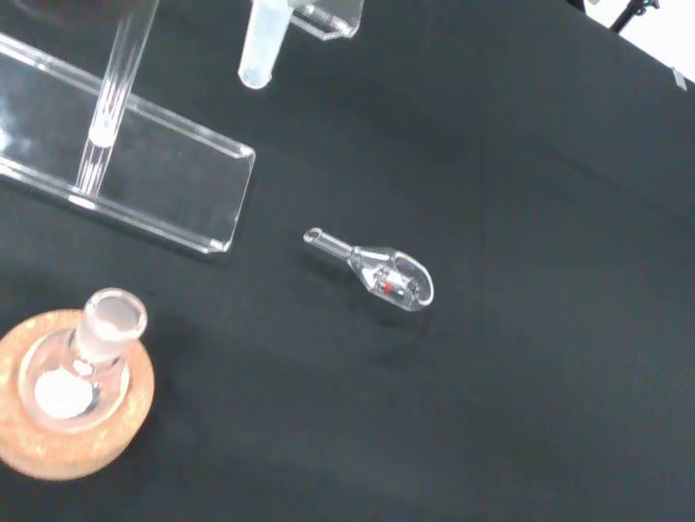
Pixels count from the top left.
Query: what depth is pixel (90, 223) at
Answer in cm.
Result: Close to 41.0 cm.
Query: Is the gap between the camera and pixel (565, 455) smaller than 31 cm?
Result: No
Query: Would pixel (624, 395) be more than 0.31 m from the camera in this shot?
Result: Yes
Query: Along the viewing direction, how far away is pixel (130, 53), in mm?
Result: Approximately 376 mm.
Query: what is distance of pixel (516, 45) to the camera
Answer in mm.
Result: I'd estimate 797 mm.
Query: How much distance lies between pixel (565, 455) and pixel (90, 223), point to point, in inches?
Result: Estimated: 14.9 in.
